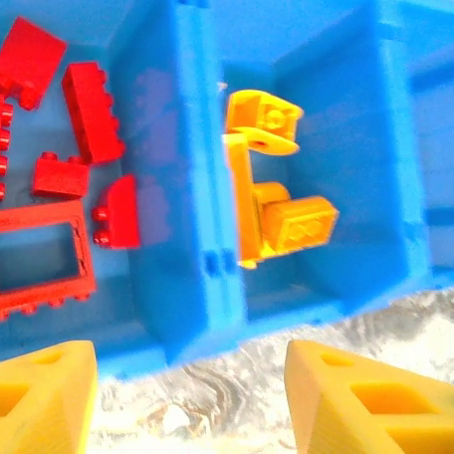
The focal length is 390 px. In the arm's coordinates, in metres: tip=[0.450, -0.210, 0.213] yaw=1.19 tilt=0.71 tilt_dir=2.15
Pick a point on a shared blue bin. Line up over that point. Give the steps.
Shared blue bin: at (170, 255)
Spot straight below the gripper: (72, 301)
Gap right in the image: about 0.045 m
Gap up in the image: about 0.028 m
Image right, in the arm's axes = (cos(yaw), sin(yaw)) = (cos(1.19), sin(1.19)) = (0.372, 0.928)
Image up, in the arm's axes = (-sin(yaw), cos(yaw)) = (-0.928, 0.372)
Move = gap right * image right + gap up * image up = 0.045 * (0.372, 0.928) + 0.028 * (-0.928, 0.372) = (-0.009, 0.052) m
Goal = tip + move = (0.450, -0.210) + (-0.009, 0.052) = (0.441, -0.158) m
Distance to move = sqrt((-0.009)^2 + 0.052^2) = 0.053 m
Lined up already (within 0.02 m)? 0.053 >= 0.02, so no
